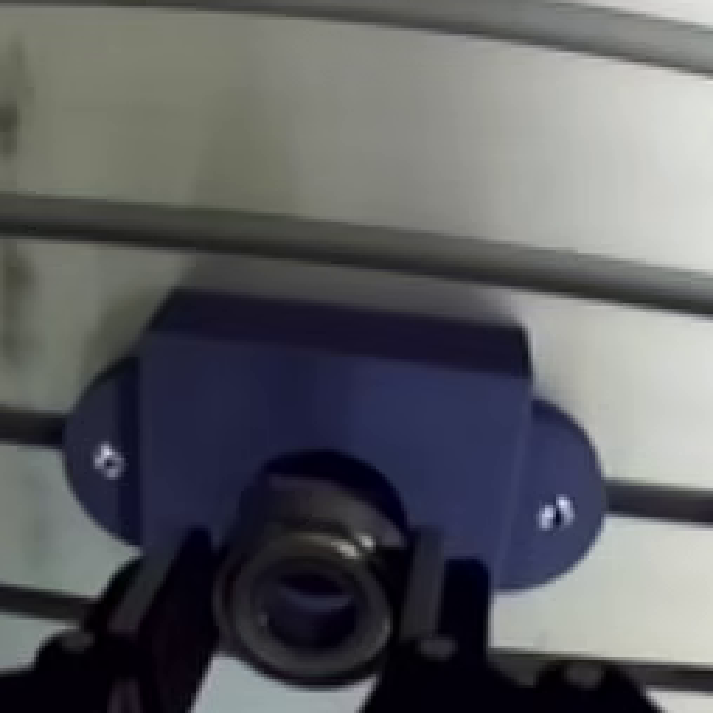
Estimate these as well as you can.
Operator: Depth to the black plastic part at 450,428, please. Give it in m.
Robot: Approximately 0.205 m.
